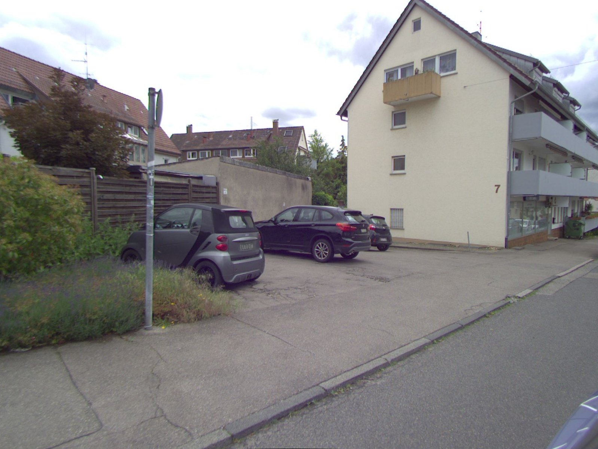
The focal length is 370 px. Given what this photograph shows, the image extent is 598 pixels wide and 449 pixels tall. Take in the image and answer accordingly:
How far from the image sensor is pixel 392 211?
77.5ft

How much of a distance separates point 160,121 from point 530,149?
2282 centimetres

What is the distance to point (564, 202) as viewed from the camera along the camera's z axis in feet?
83.7

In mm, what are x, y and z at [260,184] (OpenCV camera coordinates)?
(-1778, -1772, 17146)

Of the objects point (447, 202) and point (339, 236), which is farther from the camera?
point (447, 202)

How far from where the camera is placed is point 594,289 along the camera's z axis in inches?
327

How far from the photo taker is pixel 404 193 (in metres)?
22.9

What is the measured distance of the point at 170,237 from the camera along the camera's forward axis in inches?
268

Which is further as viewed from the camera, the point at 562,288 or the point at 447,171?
the point at 447,171

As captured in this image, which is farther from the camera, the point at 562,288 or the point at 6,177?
the point at 562,288

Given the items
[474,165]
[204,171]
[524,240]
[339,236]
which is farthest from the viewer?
[524,240]

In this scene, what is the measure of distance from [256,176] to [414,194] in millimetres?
10538

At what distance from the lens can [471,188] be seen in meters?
20.1

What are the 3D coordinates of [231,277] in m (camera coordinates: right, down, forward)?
(-1.17, 0.88, 6.47)

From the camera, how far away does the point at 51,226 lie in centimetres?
480

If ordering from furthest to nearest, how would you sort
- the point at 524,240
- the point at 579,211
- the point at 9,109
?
the point at 579,211 > the point at 524,240 > the point at 9,109

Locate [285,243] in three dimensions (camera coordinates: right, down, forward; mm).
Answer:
(-425, 575, 11519)

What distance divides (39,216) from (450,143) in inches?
820

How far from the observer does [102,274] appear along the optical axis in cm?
521

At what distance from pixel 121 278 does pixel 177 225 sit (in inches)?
119

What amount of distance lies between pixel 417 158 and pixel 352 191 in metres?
5.10

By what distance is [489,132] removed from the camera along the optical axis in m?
19.3

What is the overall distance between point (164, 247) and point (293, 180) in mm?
16119
